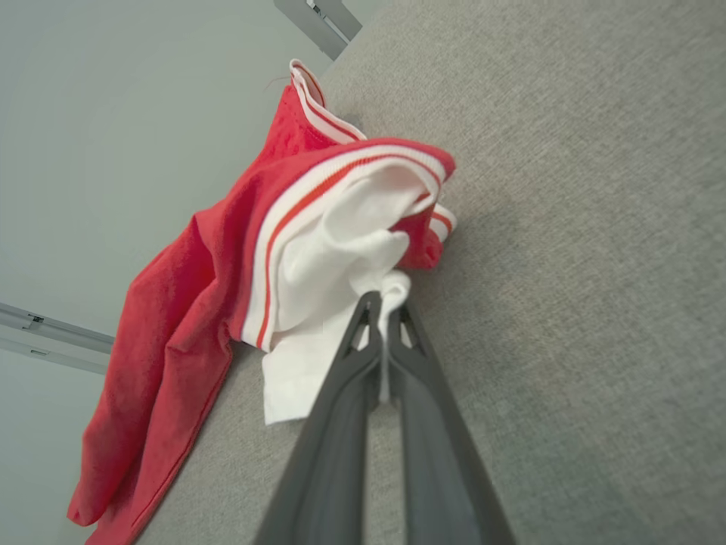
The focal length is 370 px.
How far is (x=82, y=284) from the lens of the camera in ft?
2.970

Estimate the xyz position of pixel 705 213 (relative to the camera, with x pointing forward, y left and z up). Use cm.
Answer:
(9.1, -8.8, 1.5)

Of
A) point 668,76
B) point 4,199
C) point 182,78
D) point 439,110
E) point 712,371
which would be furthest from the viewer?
point 4,199

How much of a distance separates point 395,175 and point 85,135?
810mm

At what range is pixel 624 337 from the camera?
9.6 centimetres

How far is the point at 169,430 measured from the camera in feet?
0.736

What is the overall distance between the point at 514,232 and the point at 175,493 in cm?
25.0

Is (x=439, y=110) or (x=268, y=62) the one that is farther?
(x=268, y=62)

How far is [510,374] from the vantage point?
114 mm

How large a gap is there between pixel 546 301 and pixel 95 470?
0.960ft

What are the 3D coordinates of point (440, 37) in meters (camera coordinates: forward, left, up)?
(0.208, -0.044, 0.134)

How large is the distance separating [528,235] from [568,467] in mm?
70

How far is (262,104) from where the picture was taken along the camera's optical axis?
694 millimetres

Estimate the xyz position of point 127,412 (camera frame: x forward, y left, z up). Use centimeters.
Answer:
(22.4, 14.2, -8.4)

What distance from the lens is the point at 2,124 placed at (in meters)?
0.638

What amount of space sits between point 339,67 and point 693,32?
27.4 centimetres

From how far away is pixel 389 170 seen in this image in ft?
0.336

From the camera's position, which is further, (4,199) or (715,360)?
(4,199)

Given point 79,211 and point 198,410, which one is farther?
point 79,211

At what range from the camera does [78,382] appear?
0.897 meters

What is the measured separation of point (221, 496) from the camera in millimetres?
197

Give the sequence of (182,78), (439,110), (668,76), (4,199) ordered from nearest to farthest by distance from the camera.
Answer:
(668,76), (439,110), (182,78), (4,199)

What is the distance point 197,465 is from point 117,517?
10.8 centimetres
